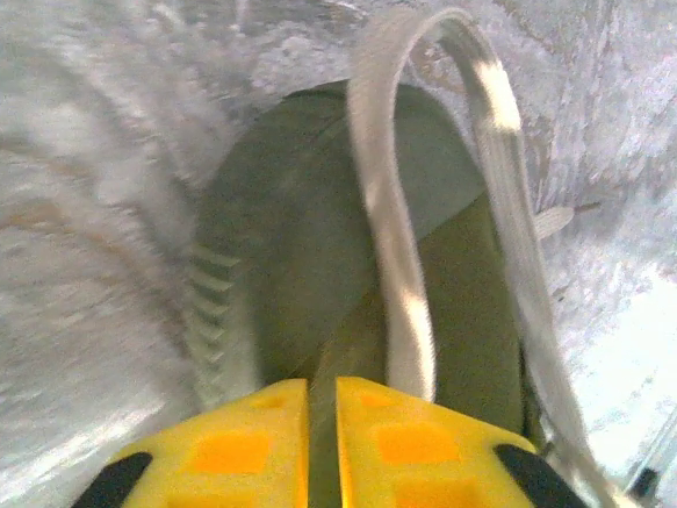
Looking at this frame, how far are the fingertips from the shoe located at (305, 241)?
Answer:
about 33 mm
